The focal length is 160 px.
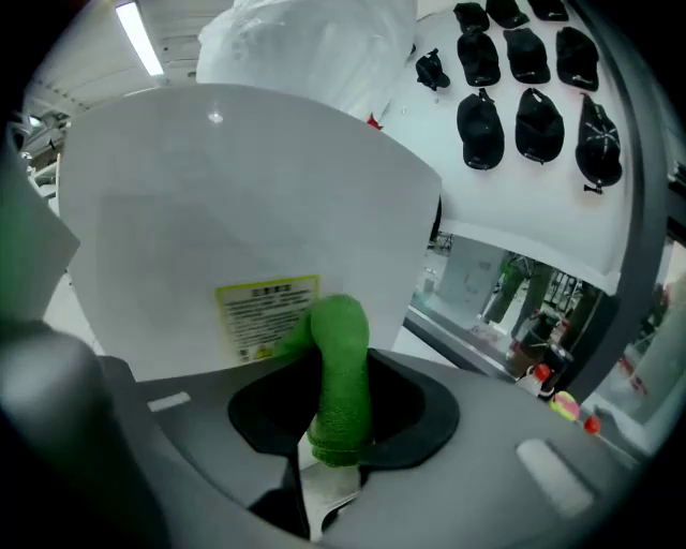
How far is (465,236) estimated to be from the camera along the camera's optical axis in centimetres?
44.6

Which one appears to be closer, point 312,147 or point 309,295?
point 312,147

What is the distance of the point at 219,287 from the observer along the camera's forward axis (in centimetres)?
6.5

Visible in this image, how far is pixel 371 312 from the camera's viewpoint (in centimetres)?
14.3

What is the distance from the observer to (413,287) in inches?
6.87

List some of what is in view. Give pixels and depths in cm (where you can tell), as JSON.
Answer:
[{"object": "water dispenser", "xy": [248, 204]}, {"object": "yellow label", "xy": [264, 312], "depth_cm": 8.3}, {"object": "green cloth", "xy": [341, 365], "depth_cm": 8.4}]

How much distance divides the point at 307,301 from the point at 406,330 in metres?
0.583

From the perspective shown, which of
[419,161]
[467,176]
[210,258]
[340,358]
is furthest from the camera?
[467,176]

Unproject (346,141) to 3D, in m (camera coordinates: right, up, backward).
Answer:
(0.001, 0.069, -0.074)

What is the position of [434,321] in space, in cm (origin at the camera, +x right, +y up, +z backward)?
(35.5, -20.7, -58.5)

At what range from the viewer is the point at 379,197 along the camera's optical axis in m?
0.101

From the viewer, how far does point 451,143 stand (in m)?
0.414

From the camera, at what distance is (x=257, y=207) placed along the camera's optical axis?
6.4 centimetres

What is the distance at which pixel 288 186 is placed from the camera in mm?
68

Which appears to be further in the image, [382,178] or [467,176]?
[467,176]

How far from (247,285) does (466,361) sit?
0.601 metres

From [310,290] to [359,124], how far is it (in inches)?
3.98

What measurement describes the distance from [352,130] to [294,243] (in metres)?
0.070
